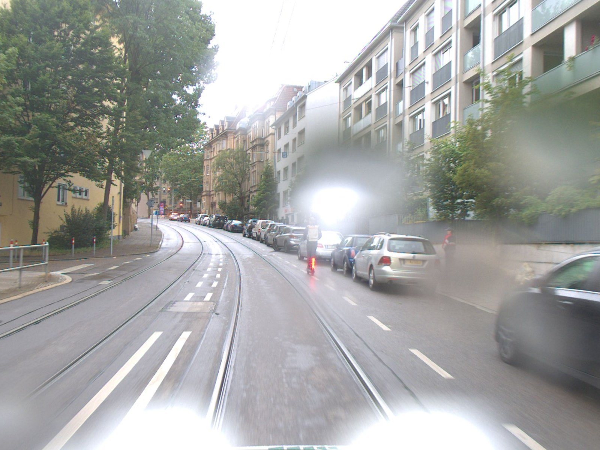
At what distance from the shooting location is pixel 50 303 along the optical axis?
11.7 metres

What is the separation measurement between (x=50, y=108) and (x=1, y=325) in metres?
26.5

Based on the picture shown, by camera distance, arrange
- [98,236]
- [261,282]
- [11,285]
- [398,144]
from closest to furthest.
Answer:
[11,285] → [261,282] → [98,236] → [398,144]

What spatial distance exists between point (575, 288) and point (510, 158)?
46.2ft

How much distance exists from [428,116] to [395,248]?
23.5 meters

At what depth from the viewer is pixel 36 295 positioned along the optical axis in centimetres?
1292

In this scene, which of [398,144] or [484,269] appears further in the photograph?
[398,144]

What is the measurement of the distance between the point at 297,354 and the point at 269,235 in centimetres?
3800

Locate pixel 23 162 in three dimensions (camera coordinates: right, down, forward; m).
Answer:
(-12.82, -2.74, 27.72)

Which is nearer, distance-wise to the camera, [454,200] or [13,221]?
[454,200]

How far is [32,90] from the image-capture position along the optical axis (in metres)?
29.3

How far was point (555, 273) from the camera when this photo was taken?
689 centimetres

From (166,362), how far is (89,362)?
0.87m

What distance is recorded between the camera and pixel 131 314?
10407 millimetres

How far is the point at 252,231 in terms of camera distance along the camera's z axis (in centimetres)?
5917

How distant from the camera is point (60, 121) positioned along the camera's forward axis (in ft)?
107

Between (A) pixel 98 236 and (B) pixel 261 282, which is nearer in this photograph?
(B) pixel 261 282

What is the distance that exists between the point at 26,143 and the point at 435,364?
1025 inches

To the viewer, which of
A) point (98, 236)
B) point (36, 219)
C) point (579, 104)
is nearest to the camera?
point (579, 104)

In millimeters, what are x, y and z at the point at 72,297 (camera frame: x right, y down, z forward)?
(-4706, 1436, 12399)

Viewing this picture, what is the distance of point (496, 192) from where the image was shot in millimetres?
20104

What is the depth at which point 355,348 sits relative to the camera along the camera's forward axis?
7.79 meters

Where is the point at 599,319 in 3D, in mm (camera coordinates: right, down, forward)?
(2723, 815, 5578)
